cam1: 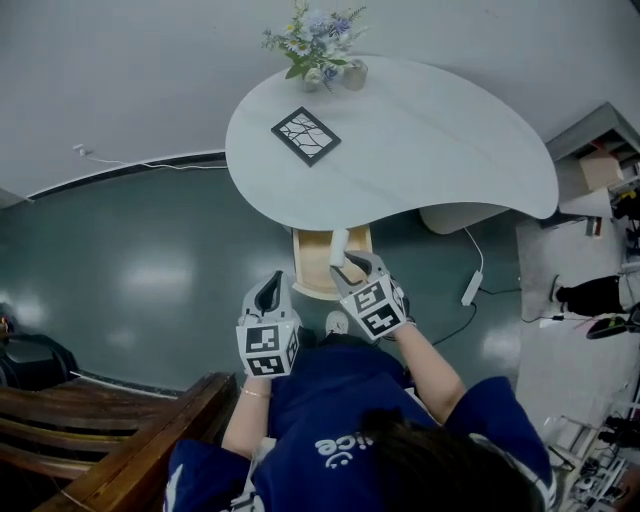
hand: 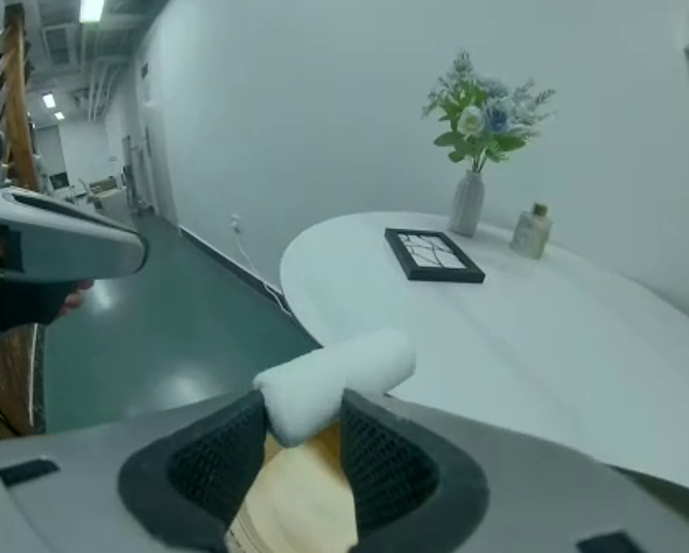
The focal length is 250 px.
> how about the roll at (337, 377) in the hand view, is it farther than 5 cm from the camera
Yes
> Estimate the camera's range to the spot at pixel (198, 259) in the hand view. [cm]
178.3
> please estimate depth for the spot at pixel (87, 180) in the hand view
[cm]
280.0
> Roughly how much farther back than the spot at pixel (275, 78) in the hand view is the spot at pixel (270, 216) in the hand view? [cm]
33.9
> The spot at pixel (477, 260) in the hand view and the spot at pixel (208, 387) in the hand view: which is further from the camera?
spot at pixel (208, 387) in the hand view
